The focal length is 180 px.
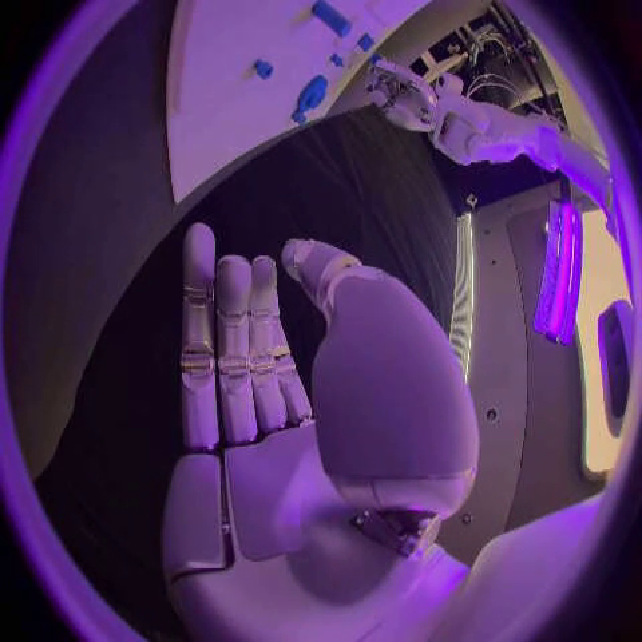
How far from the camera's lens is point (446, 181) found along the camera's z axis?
2.001 metres

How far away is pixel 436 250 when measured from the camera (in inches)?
58.05

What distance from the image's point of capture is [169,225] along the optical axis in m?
0.190

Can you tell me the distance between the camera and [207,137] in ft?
0.440

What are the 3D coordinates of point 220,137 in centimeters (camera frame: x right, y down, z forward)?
(-11.2, -17.1, 15.1)

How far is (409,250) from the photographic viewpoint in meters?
1.151

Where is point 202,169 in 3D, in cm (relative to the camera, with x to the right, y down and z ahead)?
(-14.2, -15.2, 17.0)

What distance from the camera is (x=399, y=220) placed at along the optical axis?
109.2cm

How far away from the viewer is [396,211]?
108.2 cm

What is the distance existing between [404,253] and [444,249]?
1015mm

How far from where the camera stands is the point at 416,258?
1.200 metres

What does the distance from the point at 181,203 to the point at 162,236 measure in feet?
0.157

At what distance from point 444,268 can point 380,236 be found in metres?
1.189

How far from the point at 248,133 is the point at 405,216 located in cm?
129.4

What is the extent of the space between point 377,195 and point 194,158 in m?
1.059

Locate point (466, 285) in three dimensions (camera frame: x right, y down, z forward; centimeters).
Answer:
(168.7, -31.0, 159.4)

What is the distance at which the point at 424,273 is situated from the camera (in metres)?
1.269
